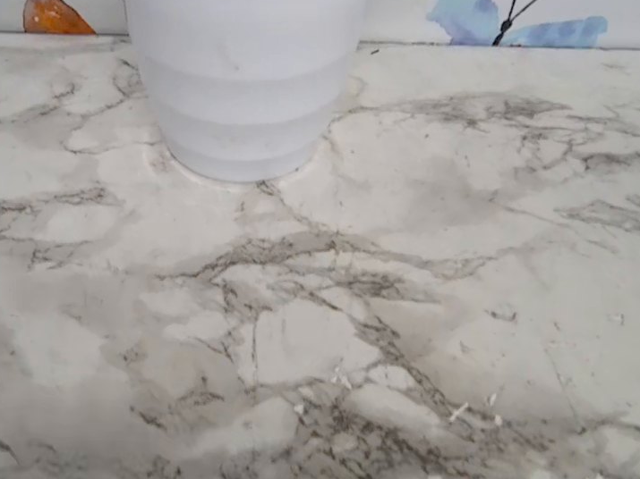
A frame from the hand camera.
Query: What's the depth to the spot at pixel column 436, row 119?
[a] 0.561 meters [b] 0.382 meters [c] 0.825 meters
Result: b
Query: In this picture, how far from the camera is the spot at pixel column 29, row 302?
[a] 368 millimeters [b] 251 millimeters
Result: b
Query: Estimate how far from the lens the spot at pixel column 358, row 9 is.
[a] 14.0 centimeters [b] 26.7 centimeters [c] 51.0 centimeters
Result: b
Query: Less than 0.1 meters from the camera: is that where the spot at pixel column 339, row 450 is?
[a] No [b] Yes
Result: a
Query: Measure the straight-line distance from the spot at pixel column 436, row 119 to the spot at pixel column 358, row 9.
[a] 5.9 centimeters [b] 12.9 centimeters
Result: b
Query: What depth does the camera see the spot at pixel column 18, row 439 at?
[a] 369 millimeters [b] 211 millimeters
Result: b
